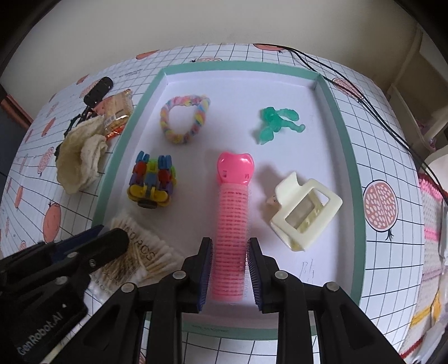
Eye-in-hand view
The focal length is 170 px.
what depth is the pink comb located at (235,168) at
The pink comb located at (235,168) lies at roughly 12.2 centimetres from the camera.

How far should the jaws open to grab the pink comb located at (235,168)?
The pink comb located at (235,168) is roughly 2.0 centimetres across.

